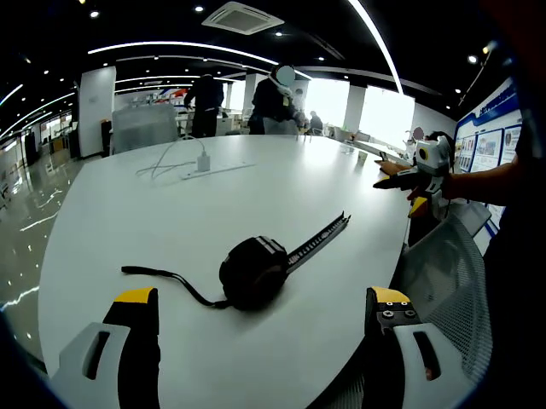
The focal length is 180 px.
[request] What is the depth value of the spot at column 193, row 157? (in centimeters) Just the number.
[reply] 69.9
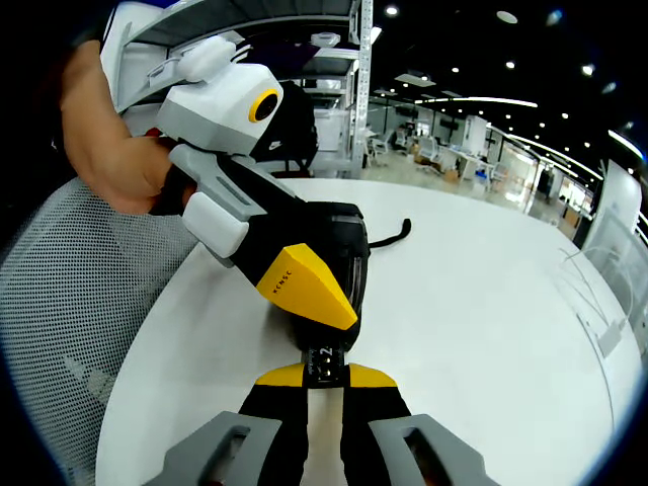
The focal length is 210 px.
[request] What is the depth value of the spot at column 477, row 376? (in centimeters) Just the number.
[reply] 11.8
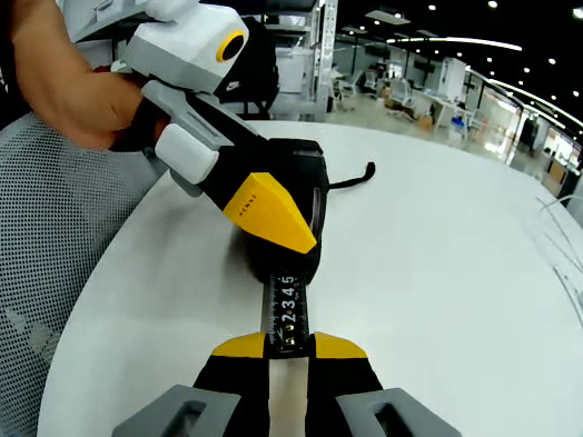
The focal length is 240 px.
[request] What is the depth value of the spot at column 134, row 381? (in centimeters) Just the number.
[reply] 9.2
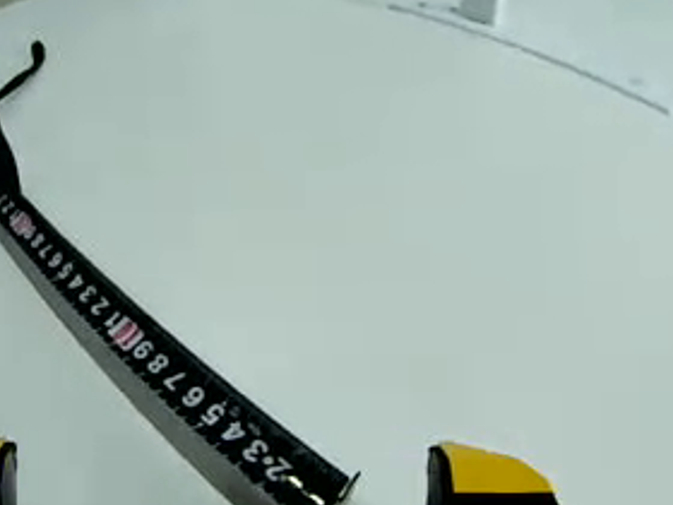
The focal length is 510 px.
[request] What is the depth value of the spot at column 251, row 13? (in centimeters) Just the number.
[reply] 44.4
